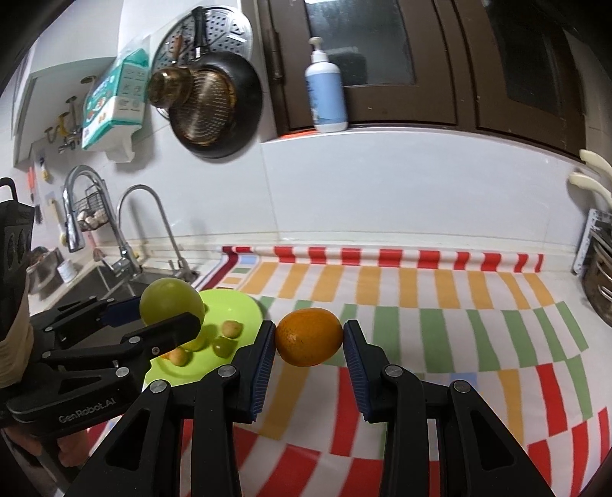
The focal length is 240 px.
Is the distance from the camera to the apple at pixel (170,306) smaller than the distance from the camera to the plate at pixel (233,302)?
Yes
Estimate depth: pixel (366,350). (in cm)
8.6 cm
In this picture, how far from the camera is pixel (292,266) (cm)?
48.1 cm
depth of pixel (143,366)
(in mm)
89 mm
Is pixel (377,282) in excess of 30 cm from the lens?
Yes
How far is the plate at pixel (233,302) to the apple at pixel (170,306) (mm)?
246 mm
